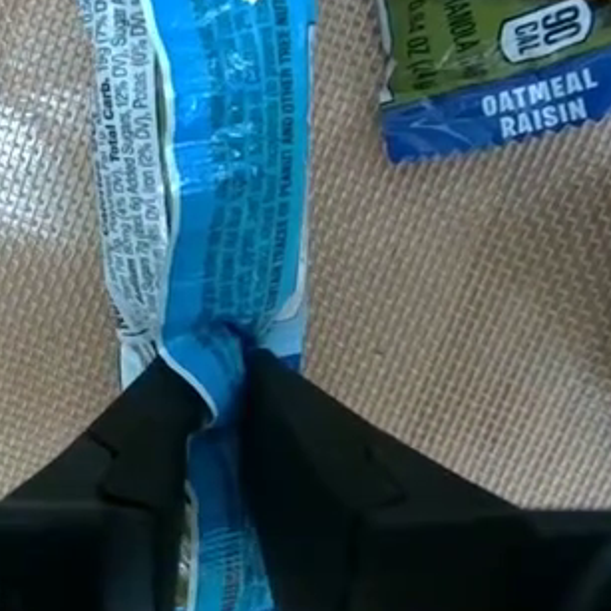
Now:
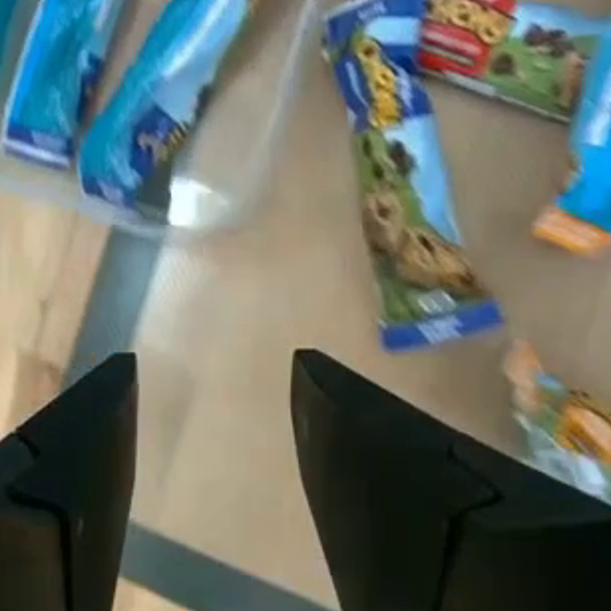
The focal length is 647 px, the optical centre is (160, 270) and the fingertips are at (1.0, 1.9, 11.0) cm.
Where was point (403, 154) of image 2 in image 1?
out of view
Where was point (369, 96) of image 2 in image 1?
out of view
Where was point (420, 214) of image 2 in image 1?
out of view
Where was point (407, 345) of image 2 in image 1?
[437, 149]
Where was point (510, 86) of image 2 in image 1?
out of view
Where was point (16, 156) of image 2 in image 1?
out of view
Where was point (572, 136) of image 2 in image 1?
out of view
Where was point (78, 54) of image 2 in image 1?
out of view
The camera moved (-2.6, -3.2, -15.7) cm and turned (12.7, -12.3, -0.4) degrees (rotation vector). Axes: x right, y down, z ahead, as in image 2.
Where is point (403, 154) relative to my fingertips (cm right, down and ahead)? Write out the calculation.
Match in image 1: out of view, so can't triangulate
Depth by eye ~ 24.0 cm
Right of the camera = (x - centre x) * depth / focal length = (403 - 160) * 24.0 / 647 = 9.0 cm
Down from the camera = (y - centre y) * depth / focal length = (154 - 270) * 24.0 / 647 = -4.3 cm
From the fingertips = (right, down, depth) - fingertips = (9.0, -4.3, 24.0) - (1.0, 1.9, 11.0) = (8.0, -6.2, 13.0) cm
Would closing now pinch that exact spot? no
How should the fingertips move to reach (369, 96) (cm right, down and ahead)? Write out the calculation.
Match in image 1: out of view, so can't triangulate
Depth by eye ~ 24.1 cm
Right of the camera = (x - centre x) * depth / focal length = (369 - 160) * 24.1 / 647 = 7.8 cm
Down from the camera = (y - centre y) * depth / focal length = (96 - 270) * 24.1 / 647 = -6.5 cm
From the fingertips = (right, down, depth) - fingertips = (7.8, -6.5, 24.1) - (1.0, 1.9, 11.0) = (6.8, -8.4, 13.1) cm
Would closing now pinch that exact spot? no
